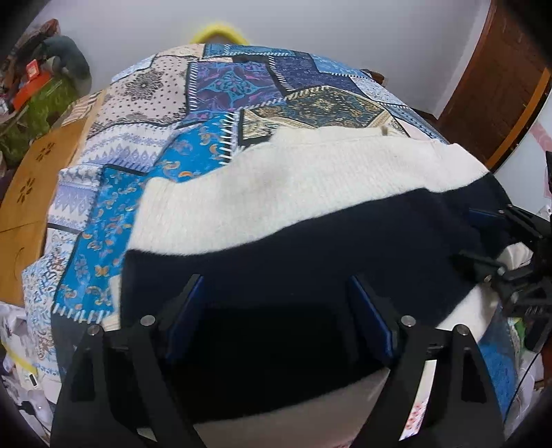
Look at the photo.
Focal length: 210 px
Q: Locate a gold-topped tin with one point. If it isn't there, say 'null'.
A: null
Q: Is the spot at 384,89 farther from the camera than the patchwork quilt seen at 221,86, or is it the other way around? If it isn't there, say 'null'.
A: The spot at 384,89.
